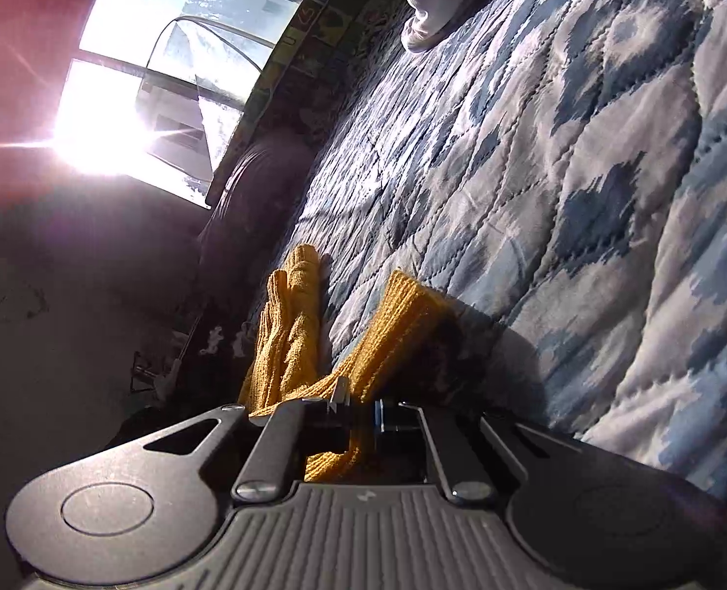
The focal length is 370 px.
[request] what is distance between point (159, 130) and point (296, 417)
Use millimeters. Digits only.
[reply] 2105
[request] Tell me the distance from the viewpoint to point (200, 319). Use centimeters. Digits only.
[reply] 167.5
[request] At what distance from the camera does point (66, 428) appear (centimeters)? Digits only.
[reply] 135.2
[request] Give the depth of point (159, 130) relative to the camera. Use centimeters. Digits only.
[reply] 162.3
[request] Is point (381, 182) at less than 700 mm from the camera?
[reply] Yes
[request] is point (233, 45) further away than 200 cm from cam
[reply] No
